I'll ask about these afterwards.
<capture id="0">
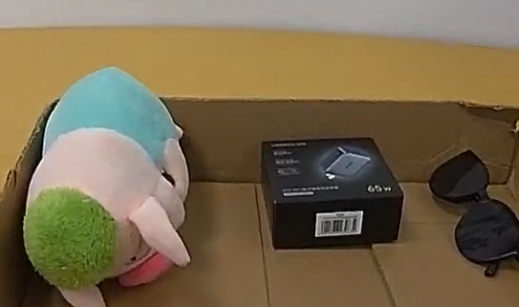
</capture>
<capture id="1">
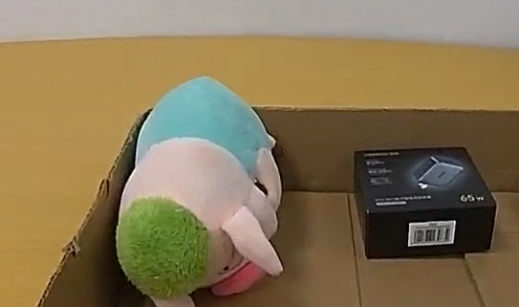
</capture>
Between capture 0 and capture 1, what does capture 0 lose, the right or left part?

Left

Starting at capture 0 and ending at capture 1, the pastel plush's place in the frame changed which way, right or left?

Right

